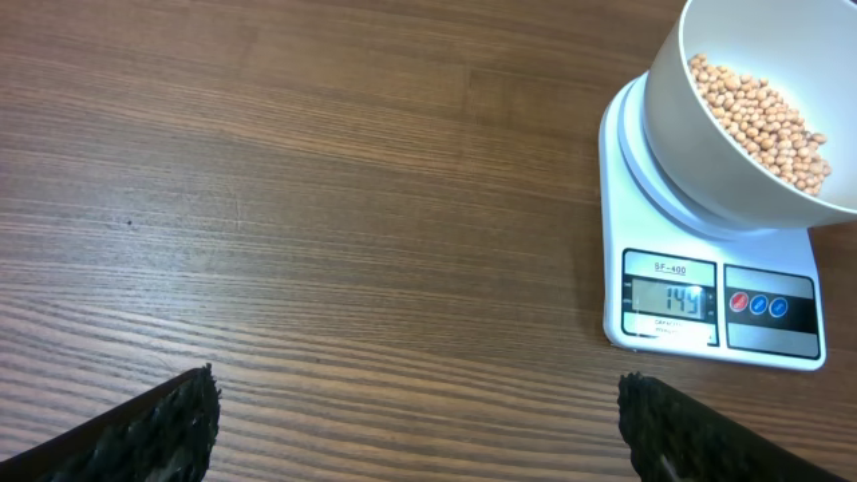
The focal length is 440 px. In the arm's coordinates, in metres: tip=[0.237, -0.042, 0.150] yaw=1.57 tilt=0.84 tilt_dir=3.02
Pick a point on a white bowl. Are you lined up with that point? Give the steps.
White bowl: at (784, 40)
Where the gripper would land, going straight down: (388, 406)
Error right in the picture ~ 0.258 m
Error up in the picture ~ 0.238 m
Picture right, in the arm's axes = (cos(yaw), sin(yaw)) = (cos(1.57), sin(1.57)) = (0.001, 1.000)
Picture up, in the arm's axes = (-sin(yaw), cos(yaw)) = (-1.000, 0.001)
Move = error right * picture right + error up * picture up = 0.258 * (0.001, 1.000) + 0.238 * (-1.000, 0.001) = (-0.238, 0.258) m
New position = tip + move = (0.237, -0.042) + (-0.238, 0.258) = (-0.001, 0.216) m
Distance to move = sqrt((-0.238)**2 + 0.258**2) = 0.351 m
Lined up (within 0.02 m)? 0.351 >= 0.02, so no
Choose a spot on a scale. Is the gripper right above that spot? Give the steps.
Scale: at (713, 293)
Where the gripper would land, going straight down: (388, 406)
Error right in the picture ~ 0.207 m
Error up in the picture ~ 0.071 m
Picture right, in the arm's axes = (cos(yaw), sin(yaw)) = (cos(1.57), sin(1.57)) = (0.001, 1.000)
Picture up, in the arm's axes = (-sin(yaw), cos(yaw)) = (-1.000, 0.001)
Move = error right * picture right + error up * picture up = 0.207 * (0.001, 1.000) + 0.071 * (-1.000, 0.001) = (-0.071, 0.207) m
New position = tip + move = (0.237, -0.042) + (-0.071, 0.207) = (0.166, 0.165) m
Distance to move = sqrt((-0.071)**2 + 0.207**2) = 0.219 m
Lined up (within 0.02 m)? 0.219 >= 0.02, so no
